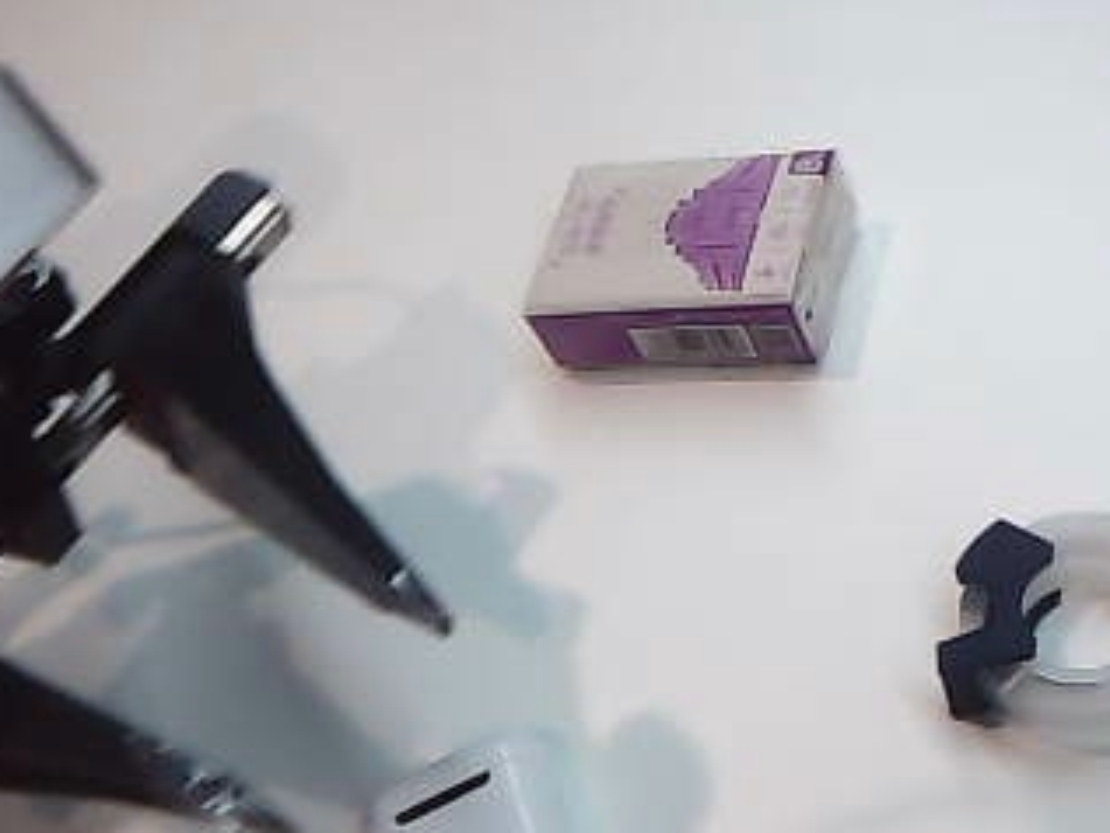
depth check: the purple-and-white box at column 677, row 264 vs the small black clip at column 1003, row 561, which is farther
the purple-and-white box
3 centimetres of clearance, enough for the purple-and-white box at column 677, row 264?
no
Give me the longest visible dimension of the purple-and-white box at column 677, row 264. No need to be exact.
around 8 centimetres
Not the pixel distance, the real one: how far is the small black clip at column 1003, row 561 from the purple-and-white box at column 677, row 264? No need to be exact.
around 12 centimetres
